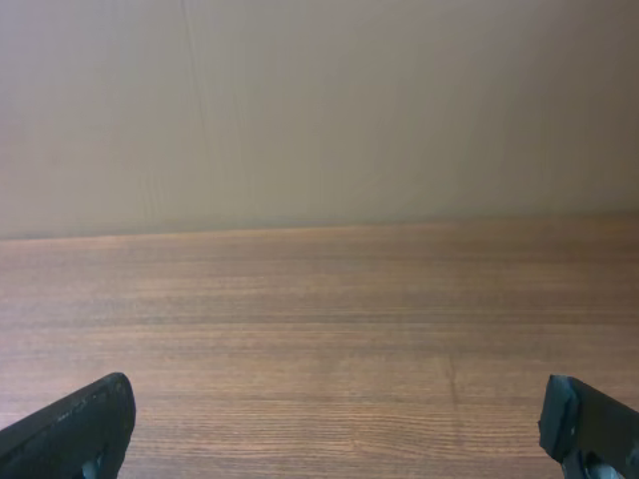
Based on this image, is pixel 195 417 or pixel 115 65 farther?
pixel 115 65

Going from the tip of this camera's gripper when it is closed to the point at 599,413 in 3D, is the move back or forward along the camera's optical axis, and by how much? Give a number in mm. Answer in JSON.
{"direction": "back", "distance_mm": 20}

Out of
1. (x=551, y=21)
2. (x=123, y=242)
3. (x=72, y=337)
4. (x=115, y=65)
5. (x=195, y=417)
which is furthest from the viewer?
(x=123, y=242)

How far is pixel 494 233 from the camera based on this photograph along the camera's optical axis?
1.846 feet

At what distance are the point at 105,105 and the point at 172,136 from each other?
96mm

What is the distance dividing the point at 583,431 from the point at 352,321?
0.346 metres

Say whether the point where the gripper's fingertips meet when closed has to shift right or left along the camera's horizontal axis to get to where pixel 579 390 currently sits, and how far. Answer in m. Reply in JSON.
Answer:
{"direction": "right", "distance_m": 0.046}

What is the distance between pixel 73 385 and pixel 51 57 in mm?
440

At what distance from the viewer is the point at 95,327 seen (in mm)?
454

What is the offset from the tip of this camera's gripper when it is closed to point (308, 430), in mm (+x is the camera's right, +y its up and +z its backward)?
(-13, -103, -216)

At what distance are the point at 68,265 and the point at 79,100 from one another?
22.5cm

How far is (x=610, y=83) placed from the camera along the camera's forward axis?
52.4cm

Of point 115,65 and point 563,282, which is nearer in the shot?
point 563,282

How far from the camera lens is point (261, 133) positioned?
601 millimetres

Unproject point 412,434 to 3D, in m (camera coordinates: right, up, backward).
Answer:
(0.065, -0.136, -0.297)

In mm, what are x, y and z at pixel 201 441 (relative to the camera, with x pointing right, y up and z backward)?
(-83, -144, -312)

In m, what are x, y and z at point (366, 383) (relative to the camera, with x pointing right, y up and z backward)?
(0.038, -0.116, -0.345)

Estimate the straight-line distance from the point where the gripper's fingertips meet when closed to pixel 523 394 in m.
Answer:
0.281

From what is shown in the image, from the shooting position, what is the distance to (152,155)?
2.063 ft

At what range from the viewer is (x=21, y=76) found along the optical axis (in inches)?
23.49

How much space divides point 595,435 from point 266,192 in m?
0.586

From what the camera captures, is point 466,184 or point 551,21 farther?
point 466,184

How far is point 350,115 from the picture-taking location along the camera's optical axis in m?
0.577

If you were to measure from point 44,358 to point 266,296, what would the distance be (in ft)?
0.705

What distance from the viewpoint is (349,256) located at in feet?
1.779

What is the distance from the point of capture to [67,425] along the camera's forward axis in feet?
0.244

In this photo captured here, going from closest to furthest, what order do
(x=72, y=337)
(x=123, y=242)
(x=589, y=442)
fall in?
1. (x=589, y=442)
2. (x=72, y=337)
3. (x=123, y=242)
